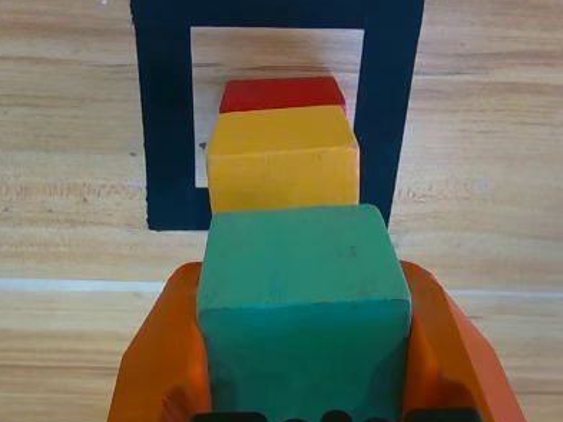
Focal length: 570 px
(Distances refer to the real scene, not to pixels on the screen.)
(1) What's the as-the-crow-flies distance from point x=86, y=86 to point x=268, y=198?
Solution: 105 mm.
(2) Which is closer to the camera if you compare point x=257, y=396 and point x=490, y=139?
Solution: Point x=257, y=396.
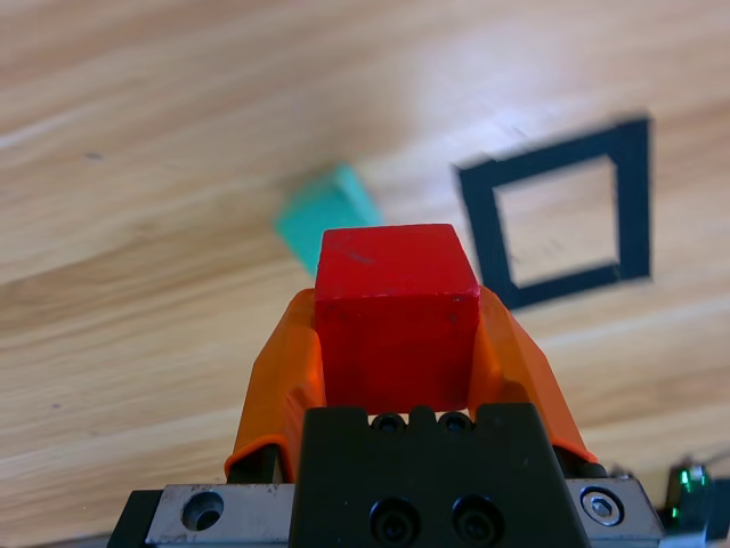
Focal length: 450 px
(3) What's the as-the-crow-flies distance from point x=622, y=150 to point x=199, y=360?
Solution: 293 mm.
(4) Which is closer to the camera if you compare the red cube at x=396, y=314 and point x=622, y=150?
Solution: The red cube at x=396, y=314.
